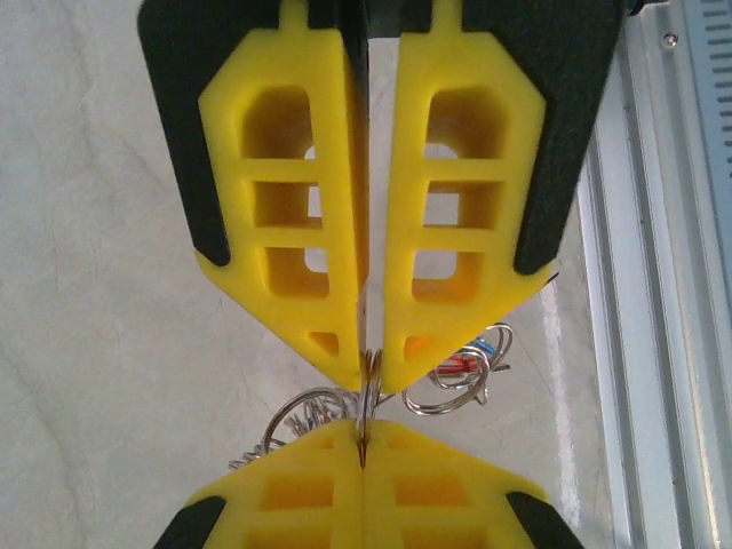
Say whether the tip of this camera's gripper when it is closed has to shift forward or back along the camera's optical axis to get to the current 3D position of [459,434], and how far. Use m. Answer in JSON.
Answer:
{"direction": "forward", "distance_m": 0.204}

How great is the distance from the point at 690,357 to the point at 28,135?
511 mm

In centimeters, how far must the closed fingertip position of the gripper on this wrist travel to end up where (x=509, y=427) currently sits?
23.4

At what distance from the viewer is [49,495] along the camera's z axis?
313 mm

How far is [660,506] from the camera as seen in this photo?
28.1 cm

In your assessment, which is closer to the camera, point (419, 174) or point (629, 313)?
point (419, 174)

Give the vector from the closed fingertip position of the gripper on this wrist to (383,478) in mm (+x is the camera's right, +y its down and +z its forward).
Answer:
(3, -5, -25)

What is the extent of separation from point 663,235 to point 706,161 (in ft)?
0.20

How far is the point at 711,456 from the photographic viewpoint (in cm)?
28.2

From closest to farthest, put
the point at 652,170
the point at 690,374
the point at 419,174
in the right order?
the point at 419,174 → the point at 690,374 → the point at 652,170

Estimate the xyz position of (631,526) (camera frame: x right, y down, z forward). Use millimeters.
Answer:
(172, 158, 281)

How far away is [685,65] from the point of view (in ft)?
1.04

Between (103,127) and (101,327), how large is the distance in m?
0.16

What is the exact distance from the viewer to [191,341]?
32.0cm

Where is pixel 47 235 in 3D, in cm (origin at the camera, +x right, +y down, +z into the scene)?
(-23.8, -3.1, 34.0)

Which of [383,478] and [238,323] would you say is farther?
[238,323]

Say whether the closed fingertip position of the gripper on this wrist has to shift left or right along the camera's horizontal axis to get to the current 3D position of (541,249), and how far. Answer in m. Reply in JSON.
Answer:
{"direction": "right", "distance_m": 0.026}

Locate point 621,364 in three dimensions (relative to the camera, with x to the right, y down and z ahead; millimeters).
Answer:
(173, 58, 294)

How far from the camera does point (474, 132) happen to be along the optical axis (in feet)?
0.24

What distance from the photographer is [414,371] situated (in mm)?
77

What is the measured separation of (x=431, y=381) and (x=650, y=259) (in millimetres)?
170

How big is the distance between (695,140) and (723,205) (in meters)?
0.05

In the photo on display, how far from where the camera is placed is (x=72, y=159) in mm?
347

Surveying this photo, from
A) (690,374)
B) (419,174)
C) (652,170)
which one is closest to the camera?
(419,174)

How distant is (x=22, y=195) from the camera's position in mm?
346

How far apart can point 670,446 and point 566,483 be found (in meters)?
0.07

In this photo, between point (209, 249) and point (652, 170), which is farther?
point (652, 170)
